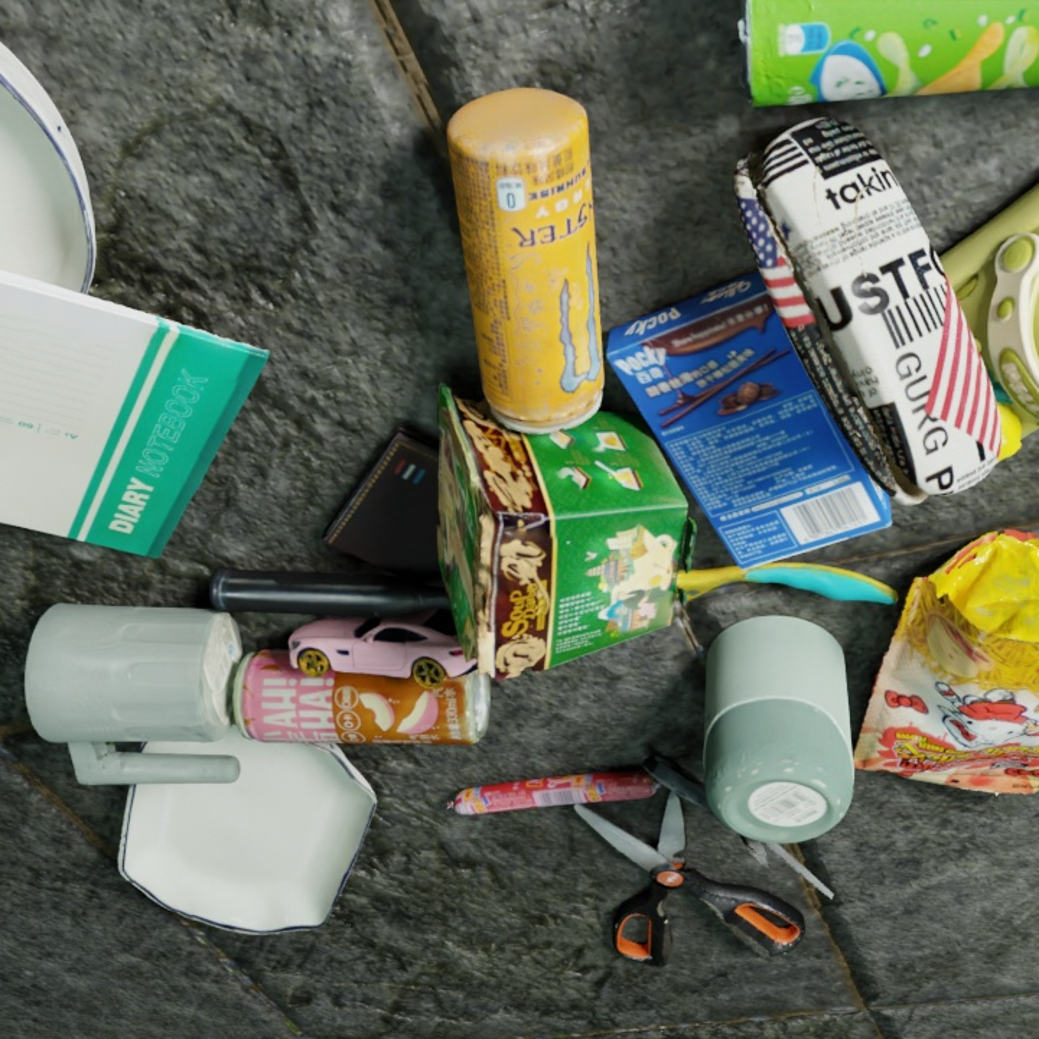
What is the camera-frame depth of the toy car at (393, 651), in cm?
76.2
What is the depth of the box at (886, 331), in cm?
55.2
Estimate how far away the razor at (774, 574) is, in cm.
72.6
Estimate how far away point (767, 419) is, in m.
0.639
